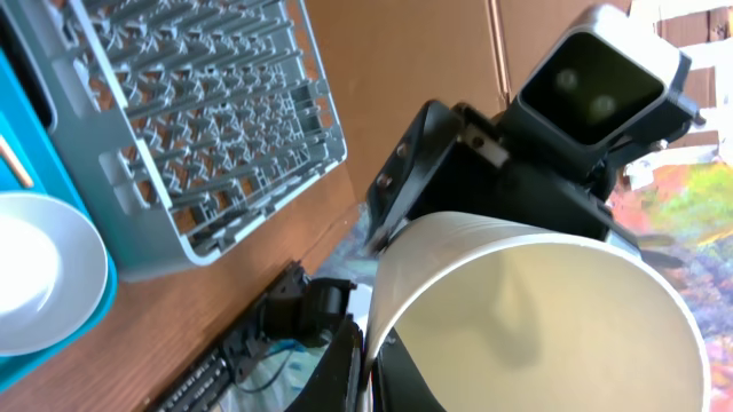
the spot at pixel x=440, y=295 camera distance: 5.0 inches.
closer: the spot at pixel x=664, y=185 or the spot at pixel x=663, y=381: The spot at pixel x=663, y=381.
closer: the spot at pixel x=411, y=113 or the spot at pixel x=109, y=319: The spot at pixel x=109, y=319.
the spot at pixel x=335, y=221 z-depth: 35.5 inches.
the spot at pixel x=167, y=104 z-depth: 18.1 inches.
